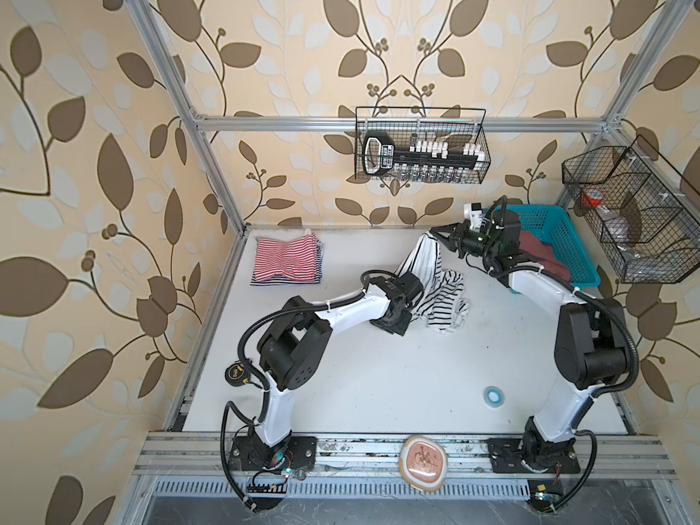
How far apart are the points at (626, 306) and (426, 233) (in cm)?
59.4
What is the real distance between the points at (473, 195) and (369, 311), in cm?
73.3
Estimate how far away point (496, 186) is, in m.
1.13
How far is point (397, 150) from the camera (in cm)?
84.0
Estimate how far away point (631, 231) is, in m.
0.81
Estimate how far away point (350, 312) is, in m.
0.58
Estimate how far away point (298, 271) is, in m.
1.07
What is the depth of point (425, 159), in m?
0.84
